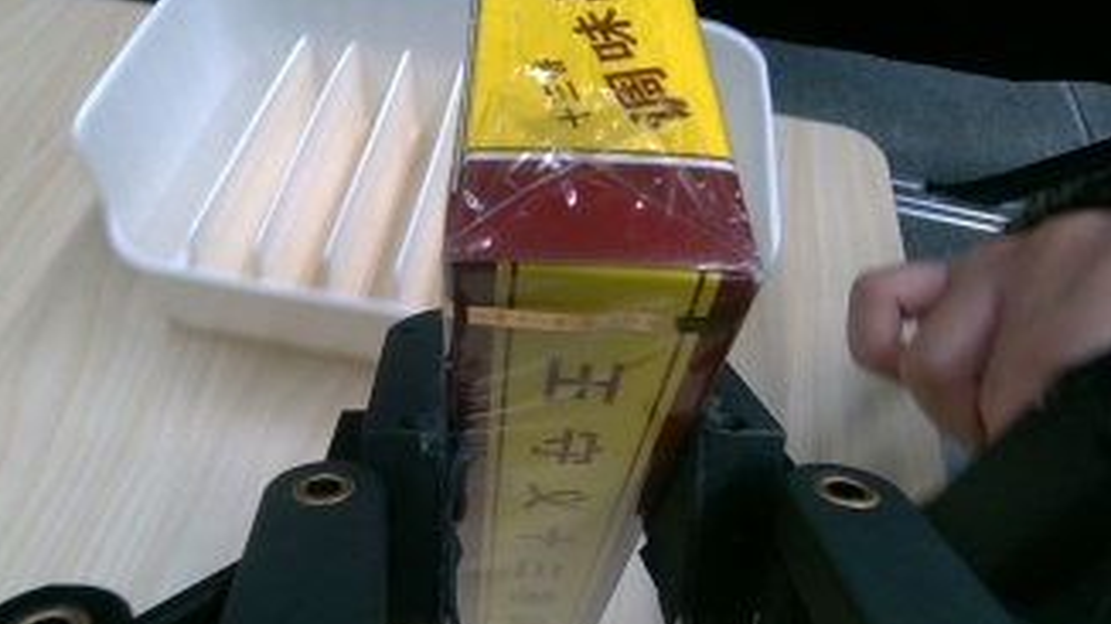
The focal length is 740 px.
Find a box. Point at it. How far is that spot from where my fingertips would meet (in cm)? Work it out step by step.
Where the fingertips would meet: pixel (537, 373), depth ≈ 11.4 cm
Box: pixel (594, 257), depth ≈ 6.0 cm
Forward = object depth - fingertip depth = 6.0 - 11.4 = -5.4 cm
Right of the fingertips ≈ 0.0 cm
Down from the fingertips ≈ -1.3 cm
Distance = sqrt(forward^2 + right^2 + down^2) = sqrt((-5.4)^2 + 0.0^2 + (-1.3)^2) = 5.6 cm
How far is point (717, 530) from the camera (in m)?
0.078
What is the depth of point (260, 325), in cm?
29.1
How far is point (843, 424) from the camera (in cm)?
30.3
